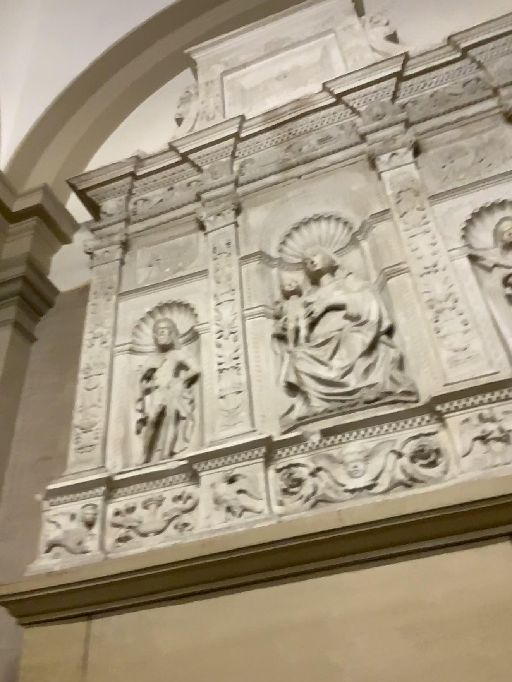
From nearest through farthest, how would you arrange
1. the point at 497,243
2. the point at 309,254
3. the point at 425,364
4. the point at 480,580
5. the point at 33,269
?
the point at 480,580 < the point at 425,364 < the point at 497,243 < the point at 309,254 < the point at 33,269

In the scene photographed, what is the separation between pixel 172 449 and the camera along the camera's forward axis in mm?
2213

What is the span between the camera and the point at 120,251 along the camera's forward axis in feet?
9.58

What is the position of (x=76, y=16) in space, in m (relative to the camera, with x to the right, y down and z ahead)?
(-1.10, -2.00, 3.84)

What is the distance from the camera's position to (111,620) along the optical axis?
1802 millimetres

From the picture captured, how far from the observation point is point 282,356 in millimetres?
2231

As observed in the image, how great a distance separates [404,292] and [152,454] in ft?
3.52

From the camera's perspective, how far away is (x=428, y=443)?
71.9 inches

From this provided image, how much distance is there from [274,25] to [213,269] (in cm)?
175

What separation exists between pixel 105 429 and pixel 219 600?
847 mm

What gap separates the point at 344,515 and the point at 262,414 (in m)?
0.57

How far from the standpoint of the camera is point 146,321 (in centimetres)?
263

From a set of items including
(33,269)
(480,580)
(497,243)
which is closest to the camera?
(480,580)

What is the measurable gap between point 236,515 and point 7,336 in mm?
1649

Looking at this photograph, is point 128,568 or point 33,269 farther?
point 33,269

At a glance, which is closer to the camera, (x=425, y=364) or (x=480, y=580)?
(x=480, y=580)

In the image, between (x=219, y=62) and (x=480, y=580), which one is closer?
(x=480, y=580)

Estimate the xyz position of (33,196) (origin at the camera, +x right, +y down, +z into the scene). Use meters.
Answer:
(-1.19, -0.77, 3.32)

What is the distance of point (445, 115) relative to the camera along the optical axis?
272cm

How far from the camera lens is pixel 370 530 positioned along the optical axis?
164 centimetres

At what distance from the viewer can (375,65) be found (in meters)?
2.97

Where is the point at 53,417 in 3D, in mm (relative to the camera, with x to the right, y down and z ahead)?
(-880, 332, 2705)

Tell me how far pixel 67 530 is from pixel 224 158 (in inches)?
73.3
